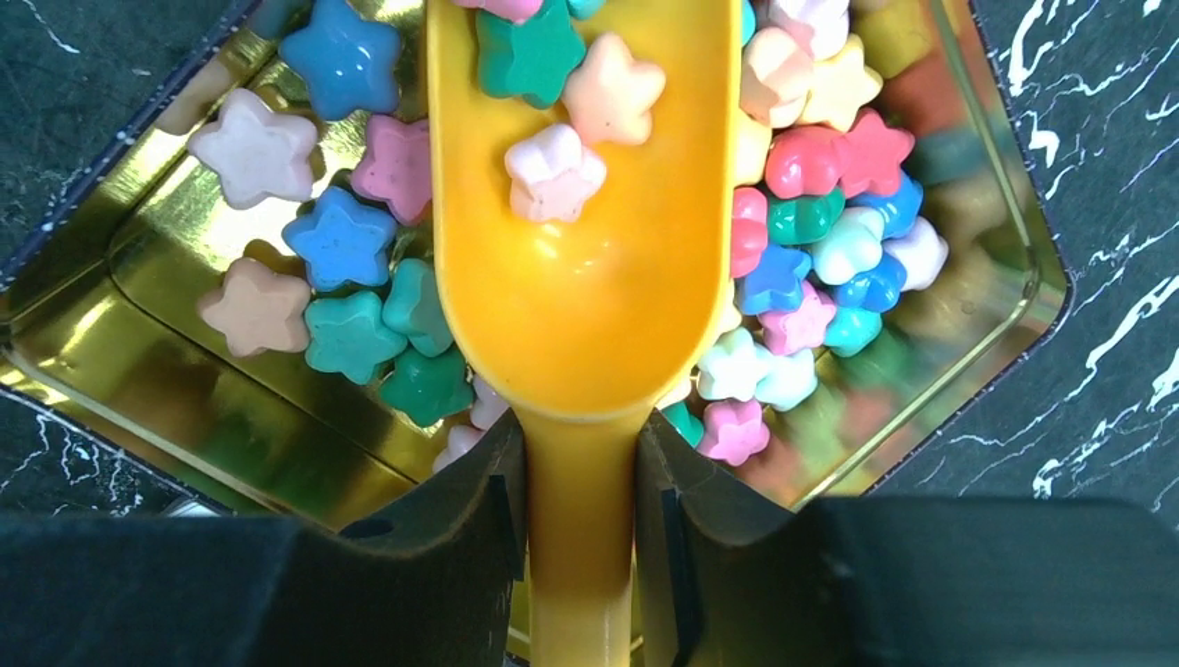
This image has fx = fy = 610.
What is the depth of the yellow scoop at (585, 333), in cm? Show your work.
Real size ≈ 5.3 cm
Opposite edges: (453, 333), (708, 333)
Apparent size = 708 - 453 = 255 px
Depth = focal length · real size / apparent size = 610 · 5.3 / 255 = 12.7 cm
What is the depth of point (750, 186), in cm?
15.5
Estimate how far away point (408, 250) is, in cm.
14.5
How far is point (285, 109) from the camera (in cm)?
13.0
